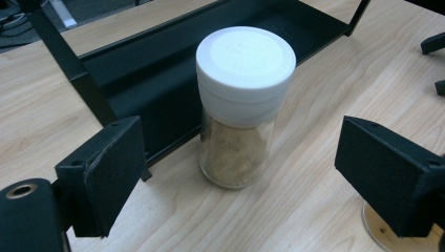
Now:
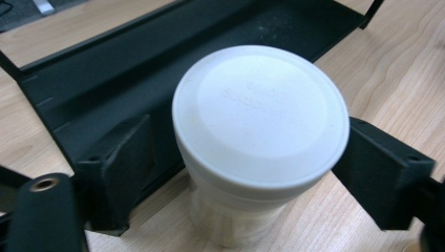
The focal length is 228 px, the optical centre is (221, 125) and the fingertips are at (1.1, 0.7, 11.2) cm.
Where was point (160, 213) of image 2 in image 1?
[176, 167]
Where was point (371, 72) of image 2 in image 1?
[352, 70]
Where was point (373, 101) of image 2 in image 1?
[352, 92]
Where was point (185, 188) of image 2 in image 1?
[196, 149]
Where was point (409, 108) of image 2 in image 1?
[383, 98]
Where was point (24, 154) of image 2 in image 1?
[72, 123]
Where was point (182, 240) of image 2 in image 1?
[192, 186]
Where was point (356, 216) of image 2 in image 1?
[331, 176]
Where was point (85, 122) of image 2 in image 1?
[120, 99]
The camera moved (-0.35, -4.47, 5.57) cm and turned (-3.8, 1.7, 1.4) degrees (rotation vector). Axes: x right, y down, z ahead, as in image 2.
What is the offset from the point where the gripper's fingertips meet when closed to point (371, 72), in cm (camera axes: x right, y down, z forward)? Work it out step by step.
Same point in image 1: (352, 70)
Lens distortion: small
Corrected for the turn = (352, 70) rotated by (3.8, -1.7, -1.4) degrees = (344, 52)
Shift in x = 344 - 371 = -27 px
Pixels from centre = 344 - 221 = 123 px
Depth = (focal length * move right - pixels from centre * move ahead) / shift = (228 * (-0.35) - 123 * 5.57) / (-27) = (-79.8 - 685.11) / (-27) = -764.91 / (-27) = 28.3 cm
Right of the camera ~ 18.8 cm
Down from the camera ~ -6.6 cm
From the fingertips = (right, down, depth) - fingertips = (18.8, -6.6, 28.3) - (1.1, 0.7, 11.2) = (17.7, -7.3, 17.1) cm
Between the fingers? no
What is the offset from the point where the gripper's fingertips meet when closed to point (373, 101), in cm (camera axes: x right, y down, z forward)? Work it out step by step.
Same point in image 1: (352, 92)
Lens distortion: small
Corrected for the turn = (352, 92) rotated by (3.8, -1.7, -1.4) degrees = (344, 74)
Shift in x = 344 - 373 = -29 px
Pixels from centre = 344 - 221 = 123 px
Depth = (focal length * move right - pixels from centre * move ahead) / shift = (228 * (-0.35) - 123 * 5.57) / (-29) = (-79.8 - 685.11) / (-29) = -764.91 / (-29) = 26.4 cm
Right of the camera ~ 17.8 cm
Down from the camera ~ -2.8 cm
From the fingertips = (right, down, depth) - fingertips = (17.8, -2.8, 26.4) - (1.1, 0.7, 11.2) = (16.7, -3.5, 15.2) cm
Between the fingers? no
